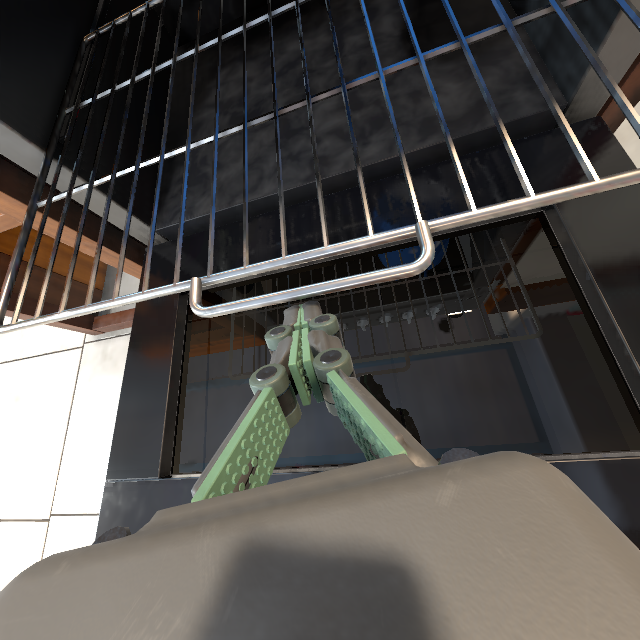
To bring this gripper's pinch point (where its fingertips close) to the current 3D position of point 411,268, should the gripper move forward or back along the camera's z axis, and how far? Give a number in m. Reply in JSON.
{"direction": "back", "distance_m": 0.019}

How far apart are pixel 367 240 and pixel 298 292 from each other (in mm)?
55

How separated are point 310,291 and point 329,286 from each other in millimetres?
12

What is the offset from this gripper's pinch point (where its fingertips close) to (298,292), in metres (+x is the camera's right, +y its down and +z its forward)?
(-0.005, -0.024, -0.004)

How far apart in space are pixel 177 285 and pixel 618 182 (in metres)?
0.275

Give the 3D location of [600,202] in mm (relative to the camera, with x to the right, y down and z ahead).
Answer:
(324, -136, 307)

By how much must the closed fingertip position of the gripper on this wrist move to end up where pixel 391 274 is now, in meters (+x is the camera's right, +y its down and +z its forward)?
(0.050, -0.033, -0.016)

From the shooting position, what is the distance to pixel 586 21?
0.293 m

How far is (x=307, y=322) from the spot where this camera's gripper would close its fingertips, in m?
0.019

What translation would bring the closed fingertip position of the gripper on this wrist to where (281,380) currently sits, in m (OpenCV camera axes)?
(-0.007, 0.018, -0.063)

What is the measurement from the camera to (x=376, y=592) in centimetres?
3.0

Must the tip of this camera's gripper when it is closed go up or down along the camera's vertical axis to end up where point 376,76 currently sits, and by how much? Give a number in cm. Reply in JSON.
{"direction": "up", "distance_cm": 20.5}

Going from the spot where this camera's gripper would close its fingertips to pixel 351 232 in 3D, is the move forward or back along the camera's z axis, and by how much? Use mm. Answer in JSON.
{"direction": "forward", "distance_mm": 218}

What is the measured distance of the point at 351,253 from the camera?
39.4 cm

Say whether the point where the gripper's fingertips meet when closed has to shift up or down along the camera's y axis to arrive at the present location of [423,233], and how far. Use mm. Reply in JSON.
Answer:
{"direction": "up", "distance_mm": 57}

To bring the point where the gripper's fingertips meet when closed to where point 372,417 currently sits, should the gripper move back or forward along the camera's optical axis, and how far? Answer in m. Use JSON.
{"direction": "back", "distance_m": 0.093}

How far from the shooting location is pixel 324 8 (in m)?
0.533

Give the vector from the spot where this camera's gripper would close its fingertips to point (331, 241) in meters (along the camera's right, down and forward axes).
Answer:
(0.026, -0.123, 0.222)

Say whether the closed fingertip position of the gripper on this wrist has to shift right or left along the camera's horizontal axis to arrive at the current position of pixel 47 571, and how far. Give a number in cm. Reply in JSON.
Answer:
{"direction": "left", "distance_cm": 3.5}

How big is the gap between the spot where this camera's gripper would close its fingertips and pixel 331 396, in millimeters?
67
